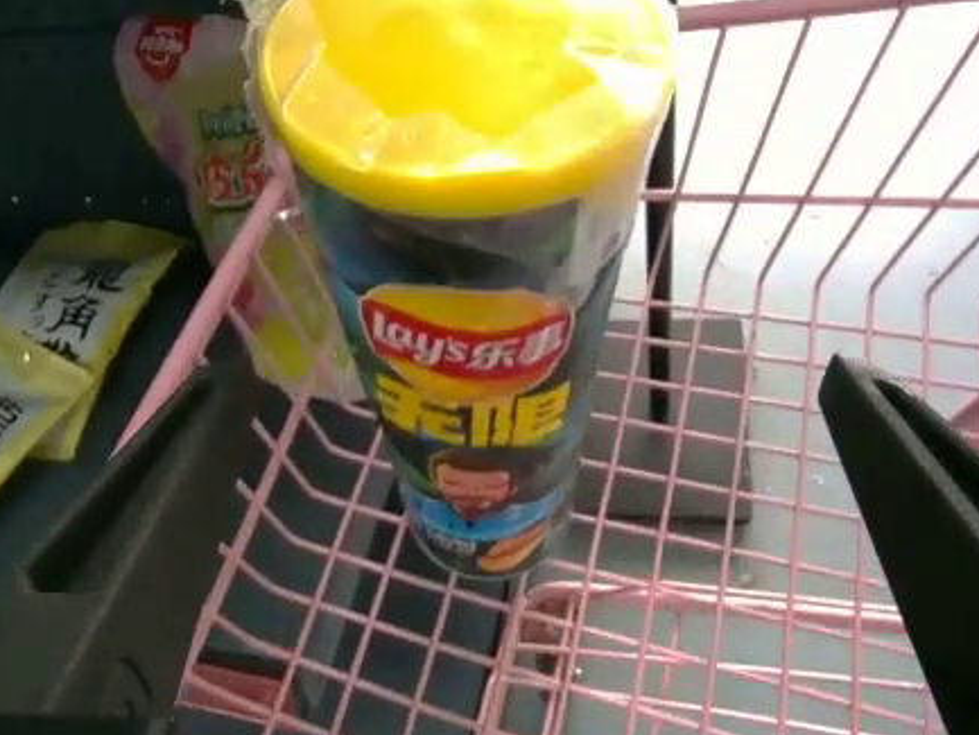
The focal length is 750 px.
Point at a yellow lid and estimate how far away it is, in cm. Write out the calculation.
Location: (464, 107)
Endpoints: (267, 106), (665, 106)
Size in the image = 665 − 267 = 398 px
Actual size ≈ 6.0 cm
Depth = focal length × actual size ÷ size in the image = 750 × 6.0 ÷ 398 = 11.3 cm
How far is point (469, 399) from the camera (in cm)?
16.4
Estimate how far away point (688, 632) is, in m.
0.857
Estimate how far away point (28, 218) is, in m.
0.594
